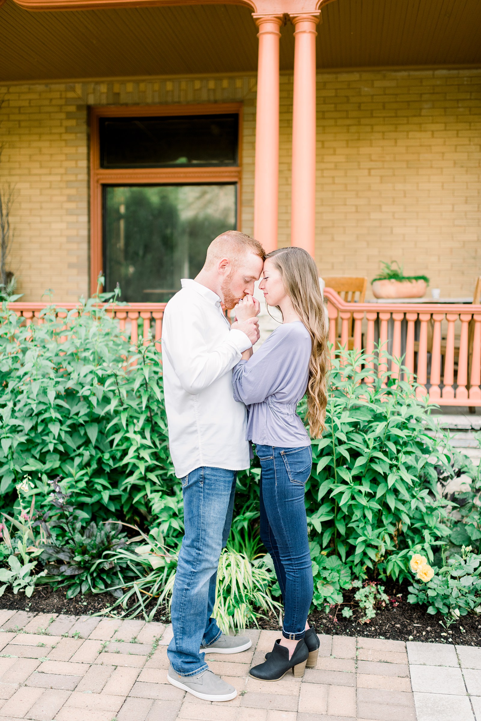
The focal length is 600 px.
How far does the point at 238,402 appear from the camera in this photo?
2422 mm

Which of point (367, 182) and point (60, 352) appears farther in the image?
point (367, 182)

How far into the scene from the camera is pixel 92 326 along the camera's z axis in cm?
354

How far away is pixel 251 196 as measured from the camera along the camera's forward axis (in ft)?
25.7

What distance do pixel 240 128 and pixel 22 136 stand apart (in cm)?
302

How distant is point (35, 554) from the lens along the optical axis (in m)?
3.25

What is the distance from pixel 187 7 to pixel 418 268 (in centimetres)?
400

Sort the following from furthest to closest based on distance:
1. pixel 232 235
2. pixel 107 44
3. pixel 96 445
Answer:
pixel 107 44 → pixel 96 445 → pixel 232 235

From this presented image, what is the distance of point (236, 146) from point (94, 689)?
6.97 metres

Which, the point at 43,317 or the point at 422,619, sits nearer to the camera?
the point at 422,619

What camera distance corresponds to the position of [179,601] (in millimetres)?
2332

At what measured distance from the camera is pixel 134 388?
3.40m

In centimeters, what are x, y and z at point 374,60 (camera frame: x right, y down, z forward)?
(163, -365, 727)

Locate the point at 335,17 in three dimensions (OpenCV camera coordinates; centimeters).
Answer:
(99, -355, 618)

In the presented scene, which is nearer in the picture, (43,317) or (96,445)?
(96,445)

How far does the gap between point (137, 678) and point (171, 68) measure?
716 cm

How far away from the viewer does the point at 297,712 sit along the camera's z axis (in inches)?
91.9

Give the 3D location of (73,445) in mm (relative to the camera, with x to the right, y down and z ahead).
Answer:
(-952, 486, 3393)

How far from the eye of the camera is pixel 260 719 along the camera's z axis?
2.29 m

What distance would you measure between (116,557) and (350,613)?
50.0 inches

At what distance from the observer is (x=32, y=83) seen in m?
8.13

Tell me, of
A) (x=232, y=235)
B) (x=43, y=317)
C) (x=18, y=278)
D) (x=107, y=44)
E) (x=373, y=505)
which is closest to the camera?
(x=232, y=235)

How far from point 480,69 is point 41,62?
5.44 metres
